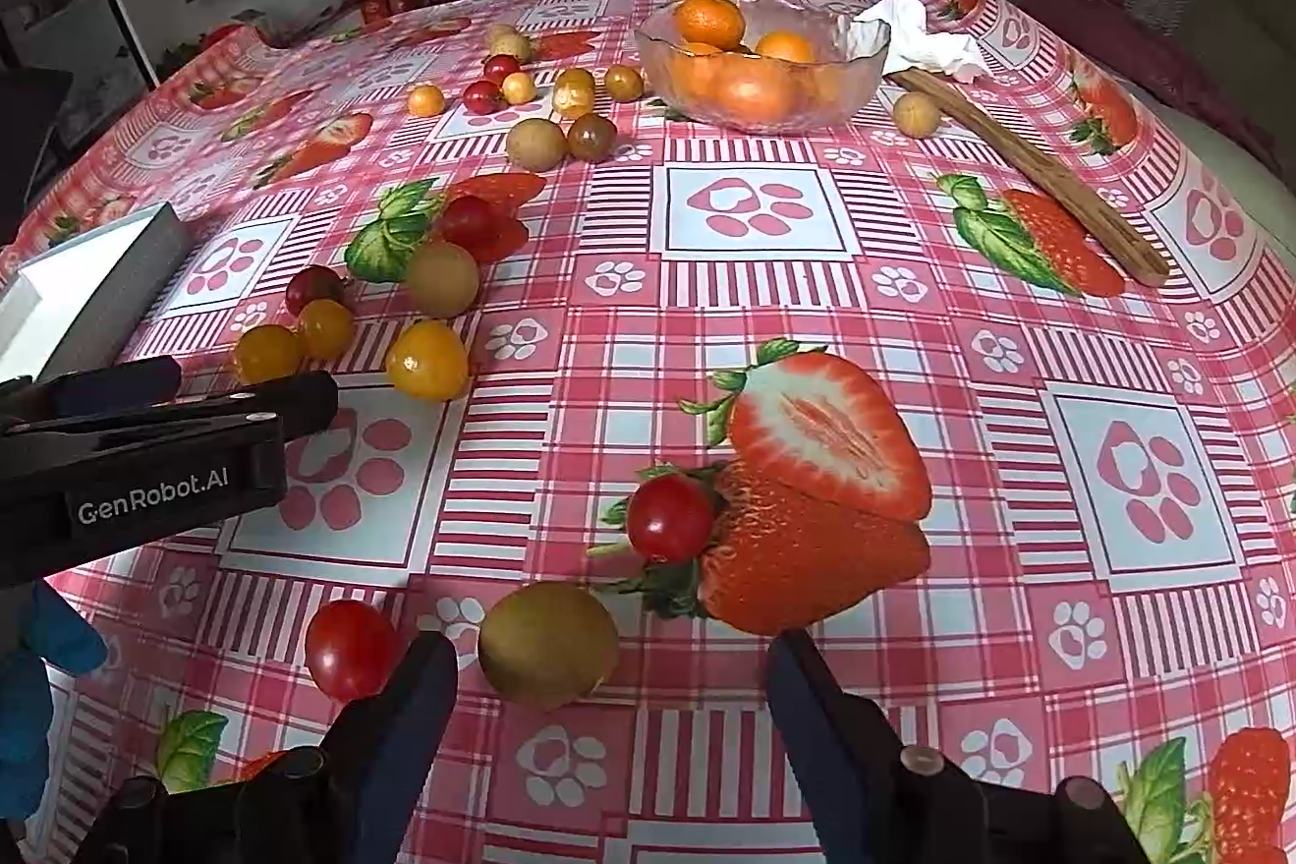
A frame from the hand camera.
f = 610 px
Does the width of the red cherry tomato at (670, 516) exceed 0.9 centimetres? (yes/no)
Yes
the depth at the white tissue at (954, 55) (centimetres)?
Maybe 25.1 centimetres.
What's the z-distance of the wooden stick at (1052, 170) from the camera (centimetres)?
20.4 centimetres.
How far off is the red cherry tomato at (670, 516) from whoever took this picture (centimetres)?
Its depth is about 13.0 centimetres.
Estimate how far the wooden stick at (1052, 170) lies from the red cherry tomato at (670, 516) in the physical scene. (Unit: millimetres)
It's about 271 millimetres.
